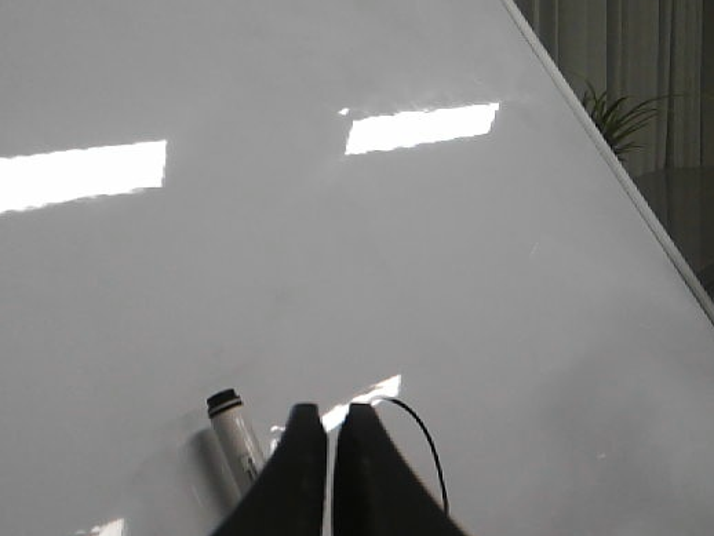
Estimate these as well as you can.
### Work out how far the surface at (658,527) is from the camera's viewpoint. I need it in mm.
448 mm

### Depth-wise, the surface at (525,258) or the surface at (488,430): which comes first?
the surface at (488,430)

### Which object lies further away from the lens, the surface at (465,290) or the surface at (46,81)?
the surface at (465,290)

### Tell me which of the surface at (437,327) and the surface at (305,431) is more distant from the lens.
the surface at (437,327)

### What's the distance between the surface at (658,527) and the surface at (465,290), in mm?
195 mm

